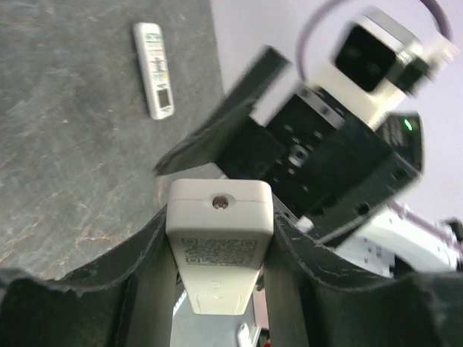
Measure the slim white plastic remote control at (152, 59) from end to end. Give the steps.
True size ≈ 13.1 cm
Edges: (146, 22), (162, 118)
Size in the image = sqrt((162 - 146)^2 + (118 - 22)^2) = 97 px
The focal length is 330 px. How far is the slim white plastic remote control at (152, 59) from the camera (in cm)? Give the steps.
Distance from the camera = focal length * true size / size in the image = 330 * 13.1 / 97 = 44.6 cm
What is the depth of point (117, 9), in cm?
41.3
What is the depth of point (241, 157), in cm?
25.8
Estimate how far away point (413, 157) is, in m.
0.269
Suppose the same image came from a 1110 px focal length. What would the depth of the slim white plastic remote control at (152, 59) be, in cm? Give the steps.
Distance from the camera = focal length * true size / size in the image = 1110 * 13.1 / 97 = 149.9 cm
